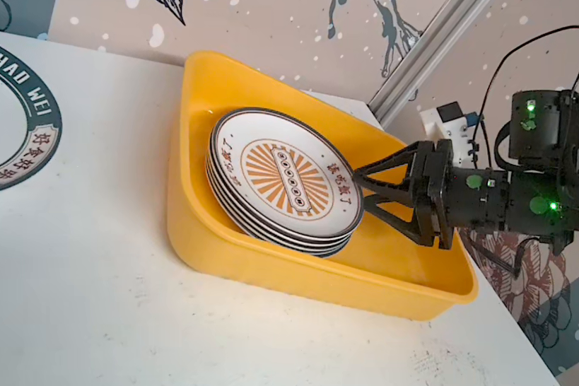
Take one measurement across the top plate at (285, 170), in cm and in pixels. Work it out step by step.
Actual span ≈ 17.9 cm
Edges: (218, 124), (357, 224)
Span in pixels = sqrt((357 - 218)^2 + (224 - 124)^2) = 171 px
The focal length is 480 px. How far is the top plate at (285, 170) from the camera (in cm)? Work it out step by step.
Depth = focal length * actual span / span in pixels = 480 * 17.9 / 171 = 50.2 cm
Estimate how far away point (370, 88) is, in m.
0.885
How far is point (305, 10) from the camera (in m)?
0.672
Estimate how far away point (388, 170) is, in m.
0.507
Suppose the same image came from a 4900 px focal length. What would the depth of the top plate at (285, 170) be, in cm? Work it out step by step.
Depth = focal length * actual span / span in pixels = 4900 * 17.9 / 171 = 512.9 cm
